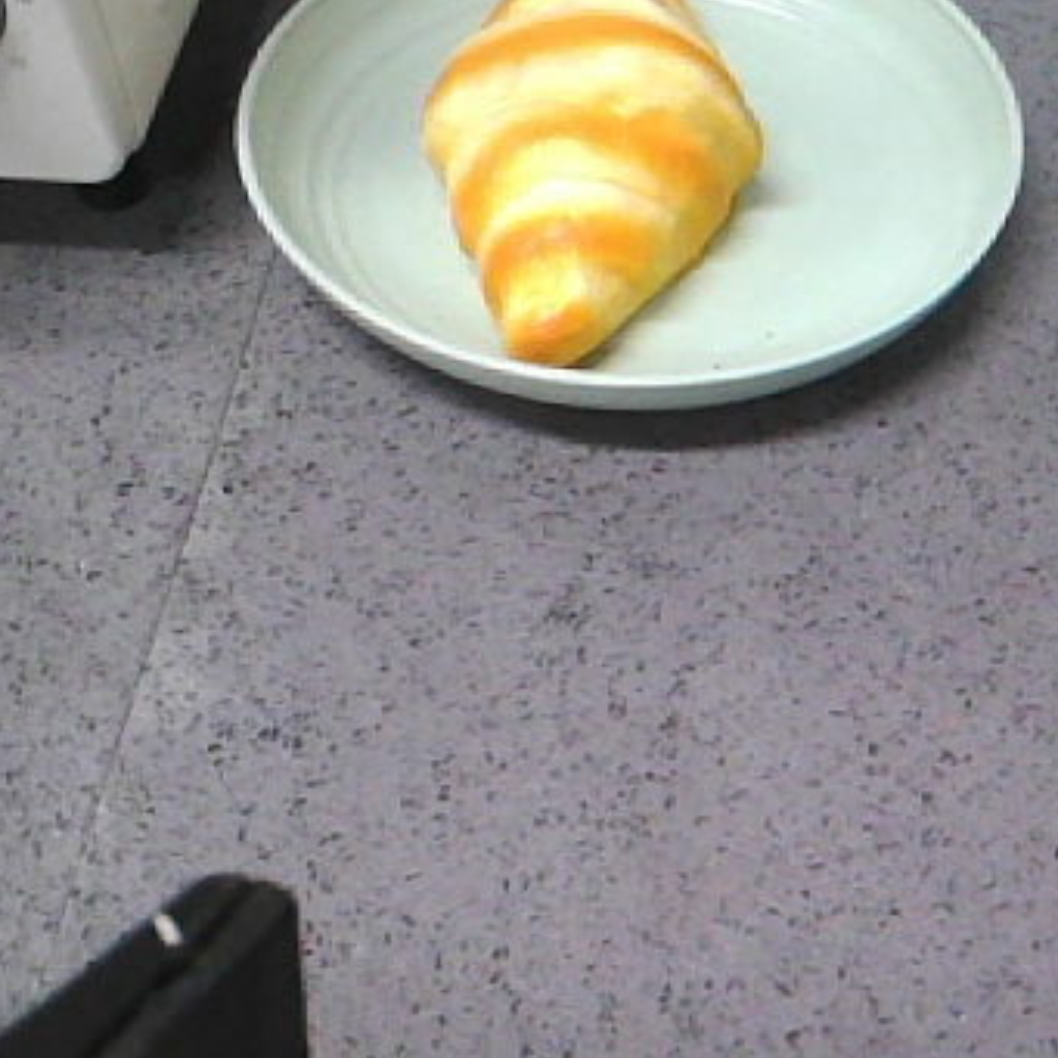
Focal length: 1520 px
For my lab report, what is the width of the bread? Answer in a sentence. Answer: Side to side, the width of the bread is about 7.5 cm.
How far is the plate from where the picture was taken? Answer in a sentence. Answer: From the look of it, the plate is 42.3 cm from the camera.
I need the actual distance from the bread located at (594,141) to the plate located at (885,103), not the on-screen one. Answer in a sentence. Answer: The distance separating the bread located at (594,141) and the plate located at (885,103) is roughly 10.4 cm.
